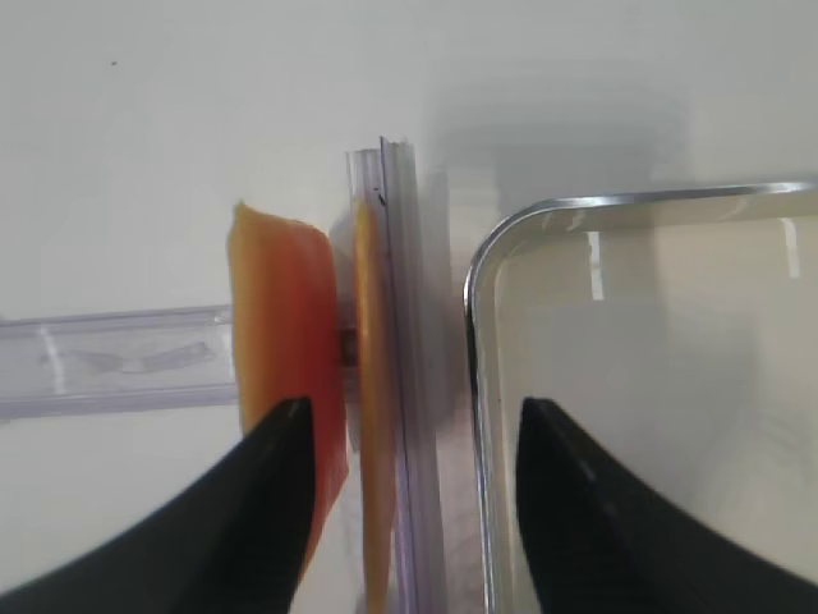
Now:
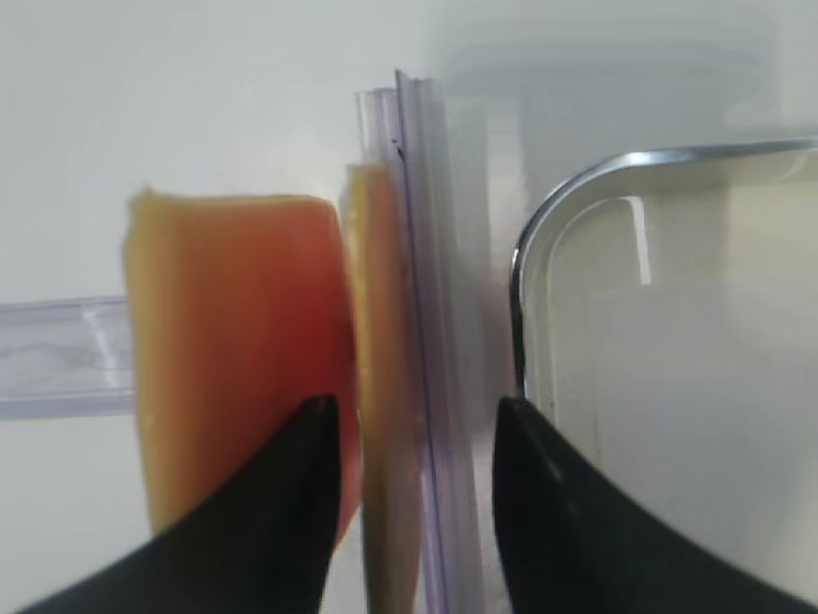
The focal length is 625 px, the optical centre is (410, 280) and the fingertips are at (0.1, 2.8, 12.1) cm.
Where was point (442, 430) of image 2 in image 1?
[413, 422]
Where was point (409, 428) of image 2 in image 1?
[388, 420]
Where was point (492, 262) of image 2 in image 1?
[452, 284]
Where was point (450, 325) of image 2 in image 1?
[418, 334]
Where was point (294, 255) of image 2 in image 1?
[310, 272]
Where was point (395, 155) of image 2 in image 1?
[376, 200]
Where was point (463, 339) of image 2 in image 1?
[428, 346]
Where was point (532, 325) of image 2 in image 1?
[482, 334]
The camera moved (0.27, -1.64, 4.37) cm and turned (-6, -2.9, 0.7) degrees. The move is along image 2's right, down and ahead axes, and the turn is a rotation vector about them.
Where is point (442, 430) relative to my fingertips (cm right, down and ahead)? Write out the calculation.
In image 1: (413, 422)
Lens distortion: small
With the camera's turn undone = (413, 422) rotated by (6, 2.9, -0.7) degrees = (446, 354)
Disparity in y = 354 - 430 = -76 px
Pixels from centre = 354 - 280 = 74 px
Depth = (focal length × move down - pixels from centre × move ahead) / disparity = (625 × (-1.64) - 74 × 4.37) / (-76) = (-1025 - 323.38) / (-76) = -1348.38 / (-76) = 17.7 cm
Right of the camera = (x - centre x) × depth / focal length = (442 - 410) × 17.7 / 625 = 0.9 cm
Down from the camera = (y - centre y) × depth / focal length = (430 - 280) × 17.7 / 625 = 4.2 cm
Offset = (right, down, depth) - fingertips = (0.9, 4.2, 17.7) - (0.1, 2.8, 12.1) = (0.8, 1.4, 5.6) cm
Would closing now pinch that exact spot? no
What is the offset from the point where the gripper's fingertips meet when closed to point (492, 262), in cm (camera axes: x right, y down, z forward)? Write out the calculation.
In image 1: (452, 284)
Lens distortion: small
With the camera's turn undone = (452, 284) rotated by (6, 2.9, -0.7) degrees = (484, 217)
Disparity in y = 217 - 262 = -45 px
Pixels from centre = 217 - 280 = -63 px
Depth = (focal length × move down - pixels from centre × move ahead) / disparity = (625 × (-1.64) - (-63) × 4.37) / (-45) = (-1025 - (-275.31)) / (-45) = -749.69 / (-45) = 16.7 cm
Right of the camera = (x - centre x) × depth / focal length = (492 - 410) × 16.7 / 625 = 2.2 cm
Down from the camera = (y - centre y) × depth / focal length = (262 - 280) × 16.7 / 625 = -0.5 cm
Offset = (right, down, depth) - fingertips = (2.2, -0.5, 16.7) - (0.1, 2.8, 12.1) = (2.1, -3.3, 4.6) cm
Would closing now pinch that exact spot? no
